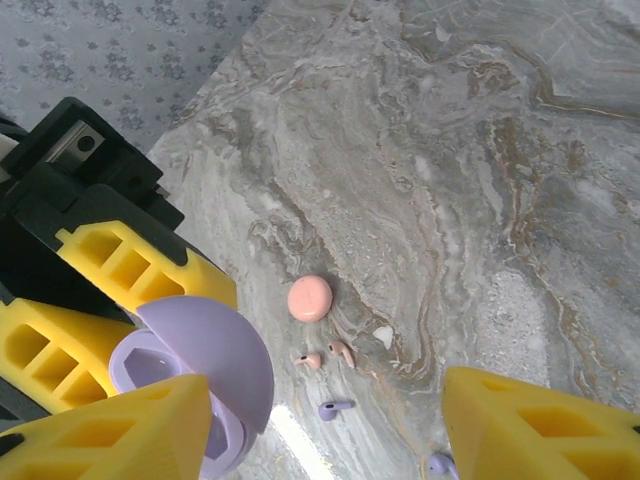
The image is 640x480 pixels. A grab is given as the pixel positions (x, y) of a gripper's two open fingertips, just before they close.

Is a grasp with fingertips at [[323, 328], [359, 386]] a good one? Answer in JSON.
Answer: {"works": true}

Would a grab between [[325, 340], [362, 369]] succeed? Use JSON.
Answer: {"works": true}

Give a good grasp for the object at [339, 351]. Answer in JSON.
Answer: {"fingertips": [[328, 359], [352, 340]]}

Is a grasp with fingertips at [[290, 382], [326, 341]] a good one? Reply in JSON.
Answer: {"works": false, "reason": "slips"}

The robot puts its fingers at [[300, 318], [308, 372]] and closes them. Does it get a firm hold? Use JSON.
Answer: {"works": false, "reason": "blocked"}

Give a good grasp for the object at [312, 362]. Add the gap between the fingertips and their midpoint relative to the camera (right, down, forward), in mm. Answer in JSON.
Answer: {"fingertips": [[307, 378], [308, 343]], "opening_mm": 35, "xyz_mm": [-13, 122, 397]}

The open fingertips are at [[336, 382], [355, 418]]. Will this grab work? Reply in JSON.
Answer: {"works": false, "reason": "slips"}

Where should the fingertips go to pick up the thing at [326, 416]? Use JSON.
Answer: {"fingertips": [[326, 389], [344, 425]]}

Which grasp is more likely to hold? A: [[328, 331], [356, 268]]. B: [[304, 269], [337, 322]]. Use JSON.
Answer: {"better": "B", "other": "slips"}

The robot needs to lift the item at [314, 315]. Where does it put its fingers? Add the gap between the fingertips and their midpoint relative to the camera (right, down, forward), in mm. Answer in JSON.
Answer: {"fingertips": [[300, 331], [327, 270]], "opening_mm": 70, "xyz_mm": [-8, 64, 415]}

